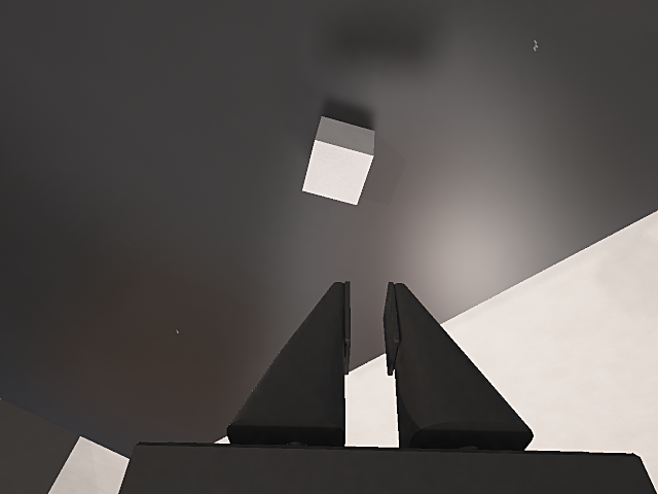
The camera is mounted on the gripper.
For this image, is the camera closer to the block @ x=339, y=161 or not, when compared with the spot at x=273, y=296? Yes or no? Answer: yes
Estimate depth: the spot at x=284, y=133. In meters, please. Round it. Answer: 0.25
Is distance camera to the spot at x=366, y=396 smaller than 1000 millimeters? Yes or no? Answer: no
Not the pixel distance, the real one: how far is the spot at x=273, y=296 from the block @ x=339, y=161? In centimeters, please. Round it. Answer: 14
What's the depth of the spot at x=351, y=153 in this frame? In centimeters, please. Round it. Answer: 22
